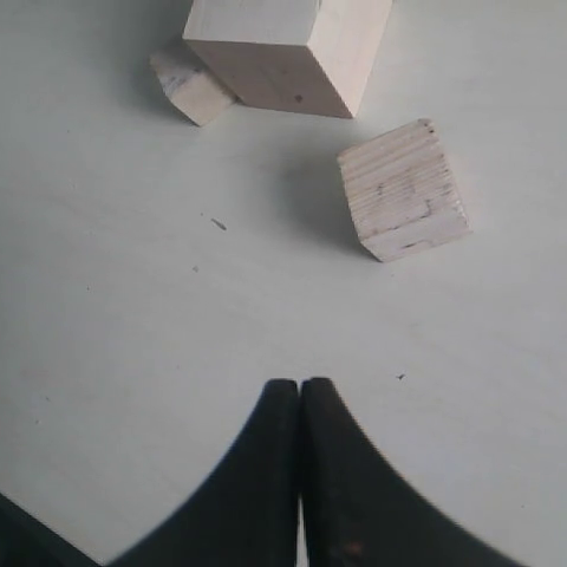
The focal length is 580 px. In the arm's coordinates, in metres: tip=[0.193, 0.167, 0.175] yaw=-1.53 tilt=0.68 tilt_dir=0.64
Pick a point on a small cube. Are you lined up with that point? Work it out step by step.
Small cube: at (405, 206)
Where the gripper would land if lowered vertically: (447, 396)
Error right in the image ≈ -0.009 m
Error up in the image ≈ 0.089 m
Image right, in the arm's axes = (cos(yaw), sin(yaw)) = (cos(-1.53), sin(-1.53)) = (0.041, -0.999)
Image up, in the arm's axes = (-sin(yaw), cos(yaw)) = (0.999, 0.041)
Move = error right × image right + error up × image up = -0.009 × (0.041, -0.999) + 0.089 × (0.999, 0.041) = (0.089, 0.013) m
Target = tip + move = (0.193, 0.167) + (0.089, 0.013) = (0.282, 0.180) m
Length of the move = √(0.089² + 0.013²) = 0.090 m
Lined up (within 0.02 m)? 0.090 ≥ 0.02, so no
